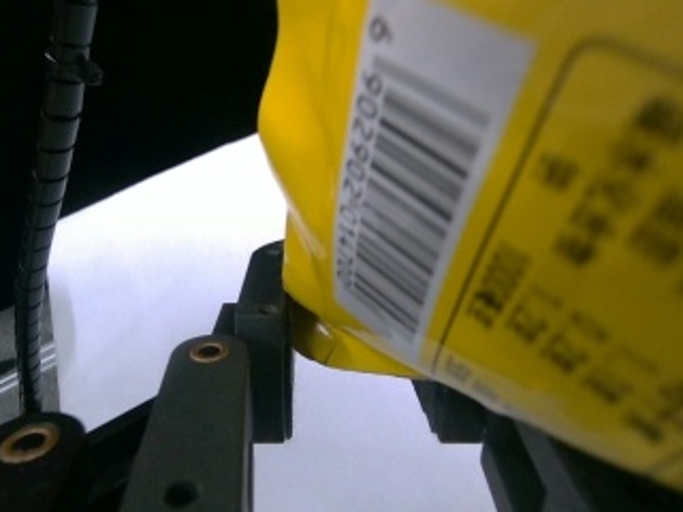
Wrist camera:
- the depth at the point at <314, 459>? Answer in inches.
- 8.4 in
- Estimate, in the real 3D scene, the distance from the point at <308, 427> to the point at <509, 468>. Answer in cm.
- 16.9 cm
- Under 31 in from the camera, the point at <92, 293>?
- yes
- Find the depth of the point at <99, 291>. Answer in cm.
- 32.2 cm
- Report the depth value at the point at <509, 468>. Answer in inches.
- 2.8 in
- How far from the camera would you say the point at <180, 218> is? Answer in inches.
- 14.4 in
